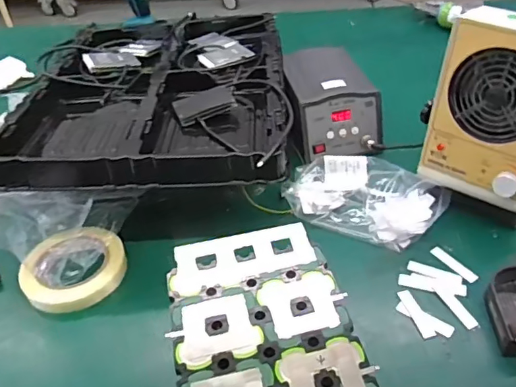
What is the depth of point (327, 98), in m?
0.768
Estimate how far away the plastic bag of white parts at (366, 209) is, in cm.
69.4
